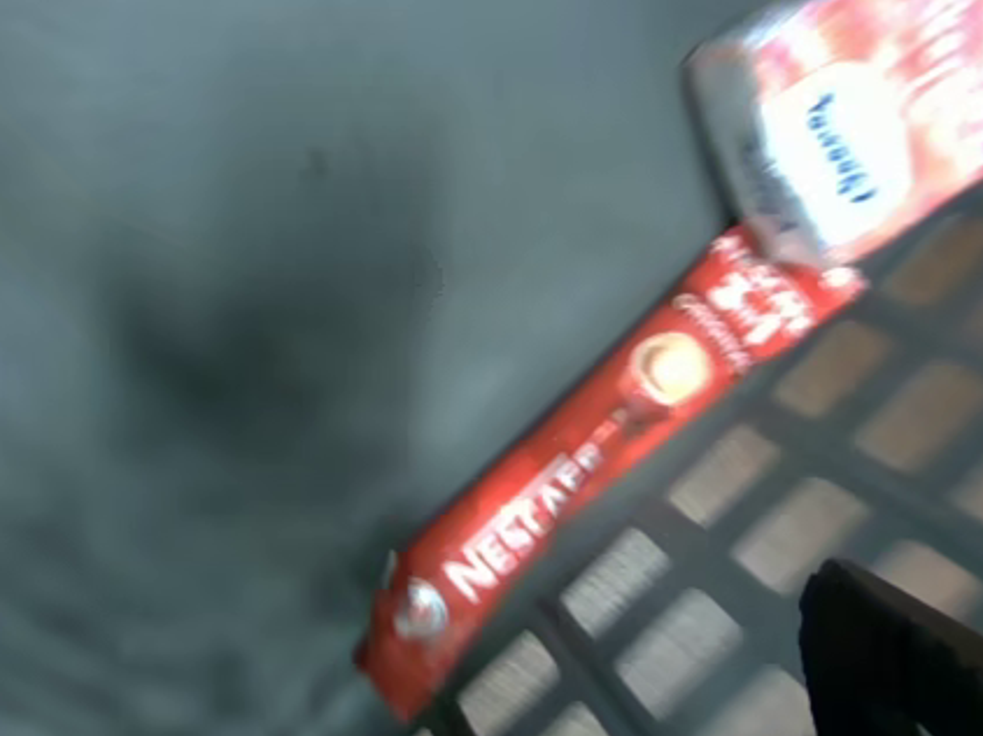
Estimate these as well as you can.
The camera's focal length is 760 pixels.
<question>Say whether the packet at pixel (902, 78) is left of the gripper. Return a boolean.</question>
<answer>False</answer>
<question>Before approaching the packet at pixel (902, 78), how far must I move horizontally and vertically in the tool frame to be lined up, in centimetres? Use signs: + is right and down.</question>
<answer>10.3, -5.3</answer>
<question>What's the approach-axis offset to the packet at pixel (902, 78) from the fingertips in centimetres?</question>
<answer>9.3</answer>
